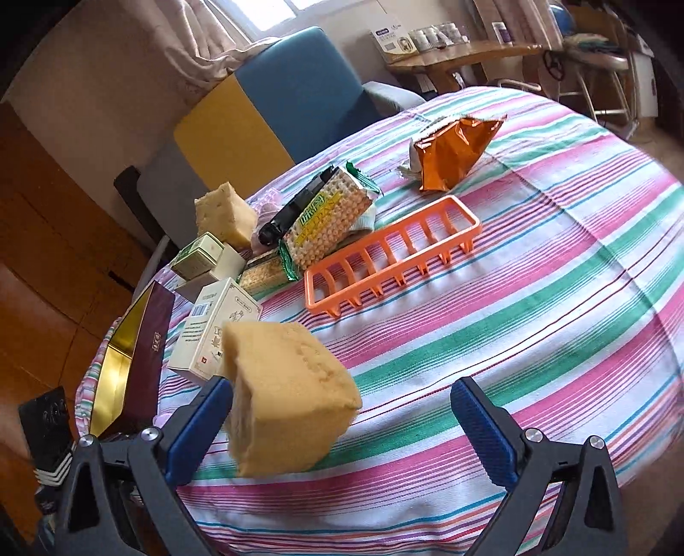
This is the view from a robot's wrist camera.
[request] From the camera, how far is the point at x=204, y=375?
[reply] 18.3 cm
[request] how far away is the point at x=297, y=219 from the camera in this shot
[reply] 23.3 cm
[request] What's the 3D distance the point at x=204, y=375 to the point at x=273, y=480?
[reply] 9.7 cm
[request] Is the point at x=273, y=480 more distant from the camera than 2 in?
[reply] yes
